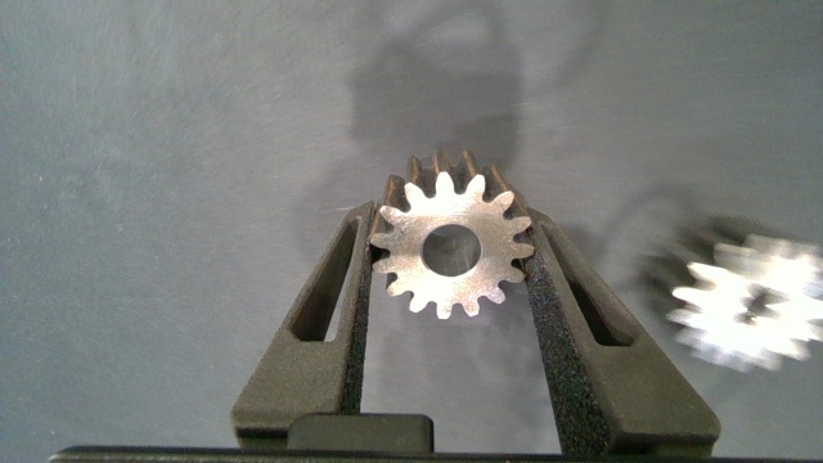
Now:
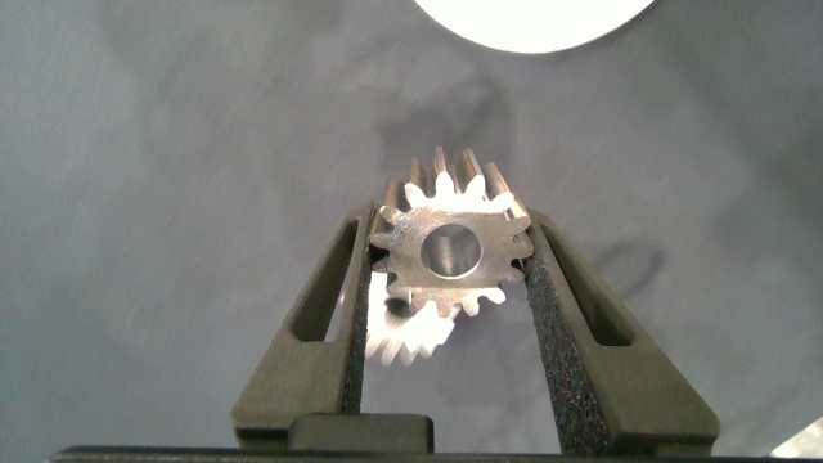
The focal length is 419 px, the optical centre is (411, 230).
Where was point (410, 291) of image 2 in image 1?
moved
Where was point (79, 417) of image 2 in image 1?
[221, 313]
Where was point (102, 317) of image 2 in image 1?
[305, 200]
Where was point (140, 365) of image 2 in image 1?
hidden
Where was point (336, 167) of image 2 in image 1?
[702, 107]
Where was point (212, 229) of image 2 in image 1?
[506, 133]
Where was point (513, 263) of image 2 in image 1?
on the gripper
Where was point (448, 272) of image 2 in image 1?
moved
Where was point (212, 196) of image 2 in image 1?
[529, 90]
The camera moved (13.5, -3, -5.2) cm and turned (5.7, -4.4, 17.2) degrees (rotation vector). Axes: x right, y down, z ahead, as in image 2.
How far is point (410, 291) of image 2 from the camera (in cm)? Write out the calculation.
Match in image 1: it moved, so can't triangulate
Depth ≈ 11.3 cm
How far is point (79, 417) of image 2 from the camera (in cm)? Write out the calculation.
Match in image 1: (221, 313)
Lens distortion: small
With the camera's turn undone = (221, 313) rotated by (-5.7, 4.4, -17.2) degrees = (292, 402)
Parallax in x = 292 - 79 = 213 px
Pixels from centre = 292 - 411 = -119 px
Depth = (focal length * move right - pixels from centre * move ahead) / parallax = (419 * 13.5 - (-119) * (-5.2)) / 213 = (5656.5 - 618.8) / 213 = 5037.7 / 213 = 23.7 cm
